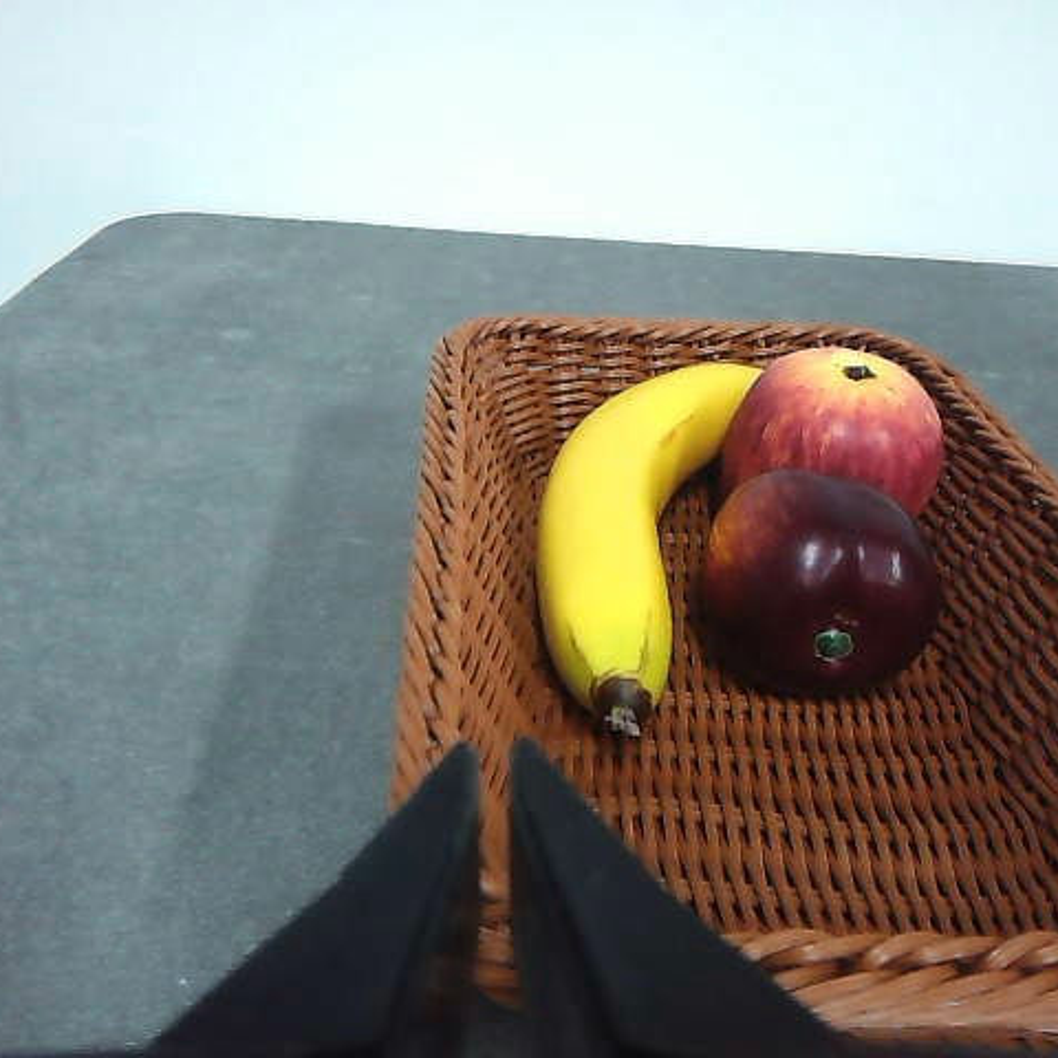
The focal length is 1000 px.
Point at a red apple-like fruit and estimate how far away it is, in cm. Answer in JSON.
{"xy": [836, 426], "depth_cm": 31.1}
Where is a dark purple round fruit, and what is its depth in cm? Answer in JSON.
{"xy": [821, 578], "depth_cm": 26.6}
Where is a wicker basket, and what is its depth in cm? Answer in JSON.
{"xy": [501, 640], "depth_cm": 27.0}
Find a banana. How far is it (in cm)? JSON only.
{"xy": [616, 532], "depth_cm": 29.0}
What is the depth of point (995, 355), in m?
0.553
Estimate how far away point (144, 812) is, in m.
0.256
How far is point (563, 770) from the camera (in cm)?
26.5
